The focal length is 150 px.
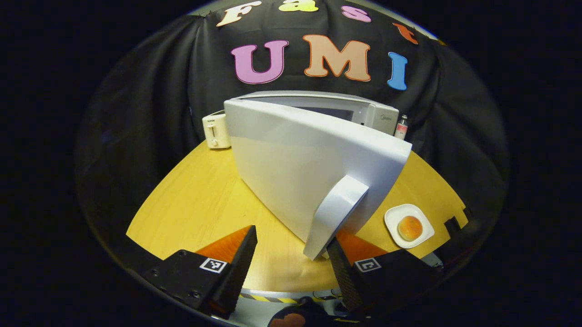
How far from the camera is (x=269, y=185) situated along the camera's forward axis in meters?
0.23

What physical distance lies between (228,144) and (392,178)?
0.59 m

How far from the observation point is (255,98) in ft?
0.93

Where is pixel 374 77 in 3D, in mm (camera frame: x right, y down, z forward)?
(430, -518, 526)

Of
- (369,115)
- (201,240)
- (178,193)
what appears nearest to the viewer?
(201,240)

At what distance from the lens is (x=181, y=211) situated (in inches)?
10.62

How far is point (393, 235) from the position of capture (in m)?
0.21

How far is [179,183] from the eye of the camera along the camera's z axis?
0.36 m

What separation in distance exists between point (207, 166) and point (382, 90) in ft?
3.01

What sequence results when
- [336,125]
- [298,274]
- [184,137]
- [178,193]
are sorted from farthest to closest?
[184,137], [178,193], [298,274], [336,125]

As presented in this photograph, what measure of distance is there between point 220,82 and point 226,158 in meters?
0.50

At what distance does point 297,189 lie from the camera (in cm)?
16.9

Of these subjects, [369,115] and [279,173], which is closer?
[279,173]

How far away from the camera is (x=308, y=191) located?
153 mm

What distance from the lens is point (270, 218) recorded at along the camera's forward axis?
0.931 ft

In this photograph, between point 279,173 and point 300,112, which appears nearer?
point 300,112

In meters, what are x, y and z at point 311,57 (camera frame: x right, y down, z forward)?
(0.095, -0.580, 0.500)

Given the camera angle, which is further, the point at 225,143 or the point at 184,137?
the point at 184,137

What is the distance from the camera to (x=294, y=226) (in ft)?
0.75

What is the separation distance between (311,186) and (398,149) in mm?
94

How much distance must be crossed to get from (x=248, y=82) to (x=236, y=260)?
0.78 m

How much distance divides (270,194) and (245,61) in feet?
2.41

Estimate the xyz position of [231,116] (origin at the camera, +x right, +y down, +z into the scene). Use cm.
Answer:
(-11.4, -10.9, 24.8)
